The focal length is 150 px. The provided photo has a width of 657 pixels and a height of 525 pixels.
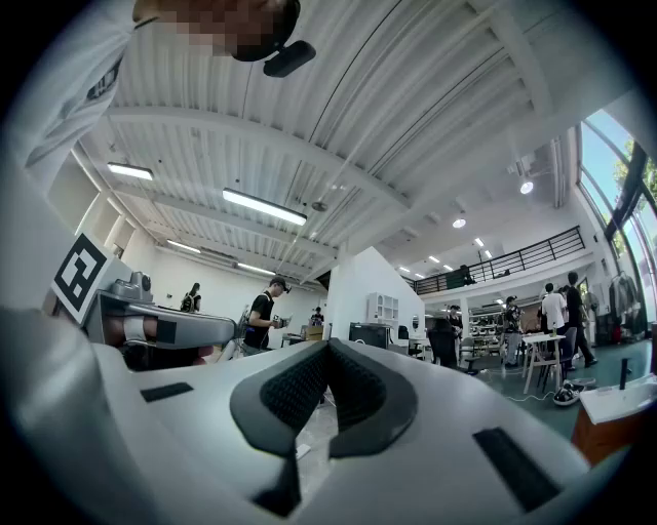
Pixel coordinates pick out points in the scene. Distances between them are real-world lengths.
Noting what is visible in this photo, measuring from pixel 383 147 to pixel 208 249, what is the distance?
16.576 feet

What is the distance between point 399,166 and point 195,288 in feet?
15.916

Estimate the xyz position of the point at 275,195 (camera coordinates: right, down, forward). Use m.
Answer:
(-0.756, -0.960, 2.012)

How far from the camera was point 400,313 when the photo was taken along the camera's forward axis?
167.14 inches

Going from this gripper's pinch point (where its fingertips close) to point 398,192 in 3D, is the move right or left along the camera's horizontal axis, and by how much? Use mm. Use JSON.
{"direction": "right", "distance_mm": 855}

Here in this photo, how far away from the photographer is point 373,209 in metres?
2.087

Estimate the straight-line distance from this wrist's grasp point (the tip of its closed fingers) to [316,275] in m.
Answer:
4.319

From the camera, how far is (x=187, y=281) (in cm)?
384.8

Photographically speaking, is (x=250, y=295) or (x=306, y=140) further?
(x=250, y=295)

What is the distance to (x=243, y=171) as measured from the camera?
1.640 m

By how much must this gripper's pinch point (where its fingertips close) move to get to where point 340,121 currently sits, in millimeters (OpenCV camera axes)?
(101, -1294, 964)

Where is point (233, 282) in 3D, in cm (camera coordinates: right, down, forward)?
(-306.8, 60.9, 448.6)

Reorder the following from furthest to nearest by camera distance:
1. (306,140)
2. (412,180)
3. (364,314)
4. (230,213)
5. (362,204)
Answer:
(364,314)
(230,213)
(362,204)
(412,180)
(306,140)

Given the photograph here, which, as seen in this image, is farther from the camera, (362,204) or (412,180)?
(362,204)

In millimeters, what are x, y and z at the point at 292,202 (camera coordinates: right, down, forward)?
(-544, -888, 2133)

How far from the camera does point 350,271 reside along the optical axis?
9.499 ft

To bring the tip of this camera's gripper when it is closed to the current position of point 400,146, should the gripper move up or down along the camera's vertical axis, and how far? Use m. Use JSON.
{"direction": "up", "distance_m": 1.167}

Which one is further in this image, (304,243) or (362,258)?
(362,258)

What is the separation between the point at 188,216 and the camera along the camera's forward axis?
2.637 meters

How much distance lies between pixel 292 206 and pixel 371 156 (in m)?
1.326

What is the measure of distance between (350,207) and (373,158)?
2.639ft

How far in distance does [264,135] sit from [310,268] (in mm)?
3776

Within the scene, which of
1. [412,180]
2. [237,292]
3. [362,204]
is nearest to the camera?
[412,180]

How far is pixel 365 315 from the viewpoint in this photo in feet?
12.086

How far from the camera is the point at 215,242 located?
3650 millimetres

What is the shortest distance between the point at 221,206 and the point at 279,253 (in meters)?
1.886

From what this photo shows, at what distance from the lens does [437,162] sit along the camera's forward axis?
1.233 metres
